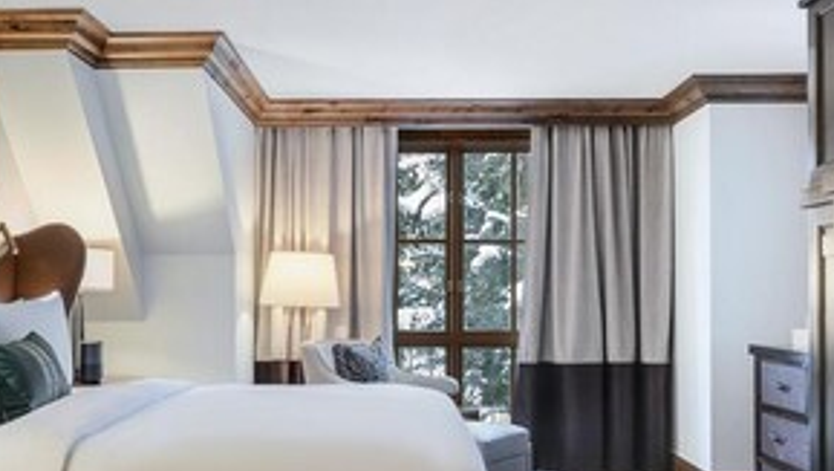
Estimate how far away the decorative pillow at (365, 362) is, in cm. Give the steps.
Endpoints: (333, 362), (390, 362)
Real size ≈ 31.4 cm
Size in pixels = 390 - 333 = 57 px
Focal length ≈ 1020 px
Distance = focal length · real size / size in pixels = 1020 · 31.4 / 57 = 561.9 cm
